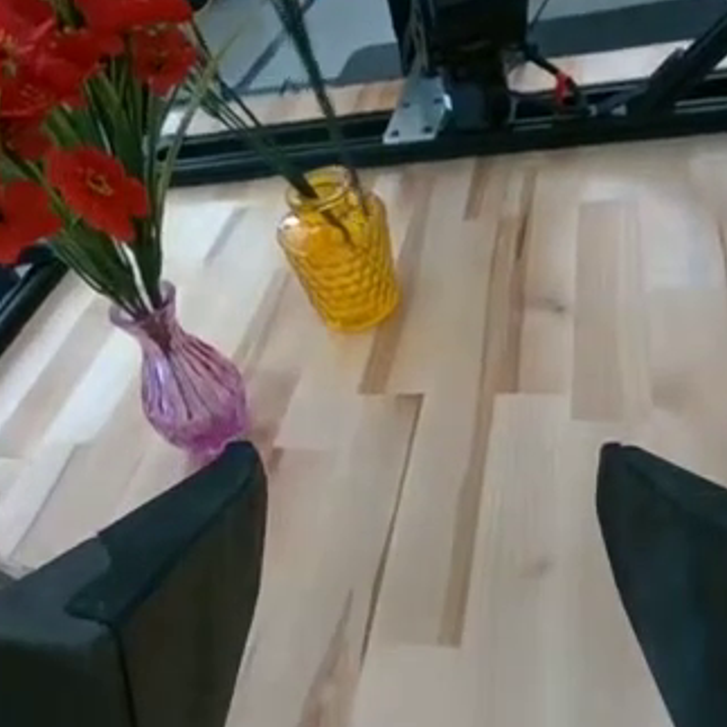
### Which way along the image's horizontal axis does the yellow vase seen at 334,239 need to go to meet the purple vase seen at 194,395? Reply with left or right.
left

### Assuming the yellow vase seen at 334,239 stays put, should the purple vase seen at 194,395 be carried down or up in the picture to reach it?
up

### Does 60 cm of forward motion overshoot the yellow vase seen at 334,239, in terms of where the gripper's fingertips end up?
Yes

